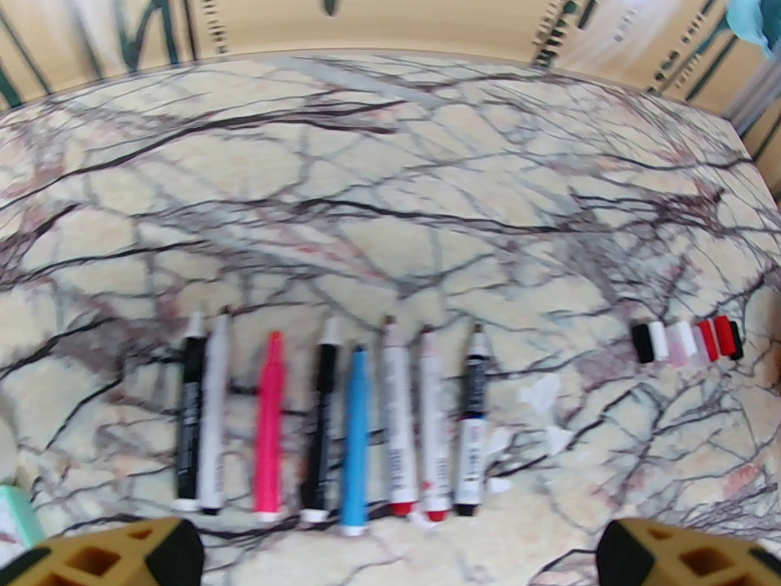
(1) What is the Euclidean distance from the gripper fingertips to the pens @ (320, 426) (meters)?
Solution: About 0.188m.
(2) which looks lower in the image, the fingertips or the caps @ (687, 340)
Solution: In the image, the fingertips appear lower than the caps @ (687, 340).
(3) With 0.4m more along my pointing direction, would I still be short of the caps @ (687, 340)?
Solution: no
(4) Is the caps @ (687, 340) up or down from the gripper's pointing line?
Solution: Move the gripper down.
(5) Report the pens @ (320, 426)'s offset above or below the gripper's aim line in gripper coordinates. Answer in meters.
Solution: It's 0.098m down.
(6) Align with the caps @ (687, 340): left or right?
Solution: For the caps @ (687, 340), it's right.
